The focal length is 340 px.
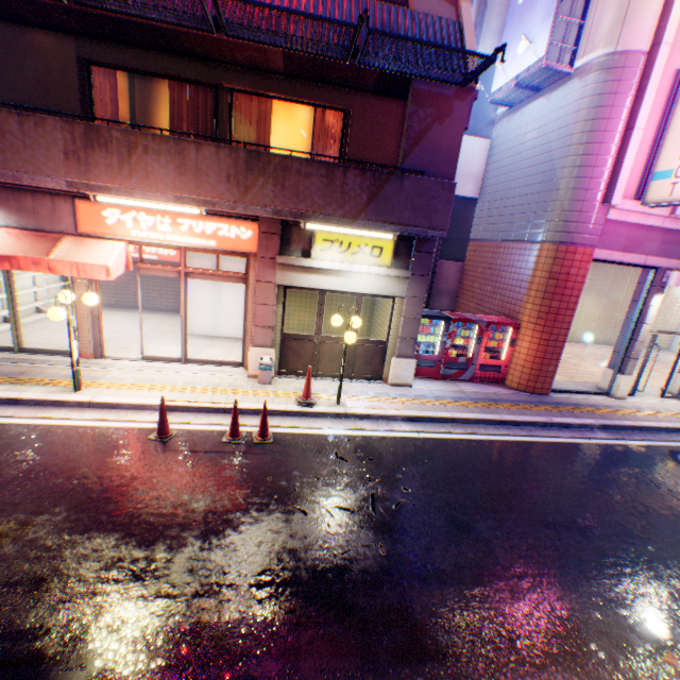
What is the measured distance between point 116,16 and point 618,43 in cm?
1112

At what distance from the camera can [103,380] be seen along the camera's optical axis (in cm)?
809

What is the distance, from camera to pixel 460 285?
47.2 ft

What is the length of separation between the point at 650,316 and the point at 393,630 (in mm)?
11836

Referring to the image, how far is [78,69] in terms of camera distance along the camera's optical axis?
7.25 meters

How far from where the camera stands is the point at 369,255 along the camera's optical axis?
8773mm

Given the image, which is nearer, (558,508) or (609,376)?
(558,508)

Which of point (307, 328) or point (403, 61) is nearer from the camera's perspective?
point (403, 61)

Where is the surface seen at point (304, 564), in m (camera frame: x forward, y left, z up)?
(4.40, 0.46, -2.91)

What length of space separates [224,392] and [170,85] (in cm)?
722

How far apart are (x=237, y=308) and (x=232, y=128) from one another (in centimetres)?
576

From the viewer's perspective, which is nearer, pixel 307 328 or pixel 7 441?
pixel 7 441

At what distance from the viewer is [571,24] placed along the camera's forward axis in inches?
372

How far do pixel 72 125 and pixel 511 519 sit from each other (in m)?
10.6

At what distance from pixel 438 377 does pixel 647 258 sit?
6.84 metres

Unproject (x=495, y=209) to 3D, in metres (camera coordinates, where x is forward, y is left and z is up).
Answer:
(12.30, -5.63, 4.71)

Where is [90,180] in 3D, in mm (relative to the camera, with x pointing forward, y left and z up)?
(6723, 4926, 3162)

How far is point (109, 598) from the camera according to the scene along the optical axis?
3736mm

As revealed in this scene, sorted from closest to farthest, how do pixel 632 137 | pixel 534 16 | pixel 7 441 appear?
pixel 7 441, pixel 632 137, pixel 534 16

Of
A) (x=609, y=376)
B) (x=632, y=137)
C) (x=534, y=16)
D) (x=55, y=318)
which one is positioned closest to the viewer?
(x=55, y=318)

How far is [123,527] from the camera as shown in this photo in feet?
15.1

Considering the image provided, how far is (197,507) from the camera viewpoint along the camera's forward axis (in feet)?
16.7

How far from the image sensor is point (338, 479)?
6055 mm
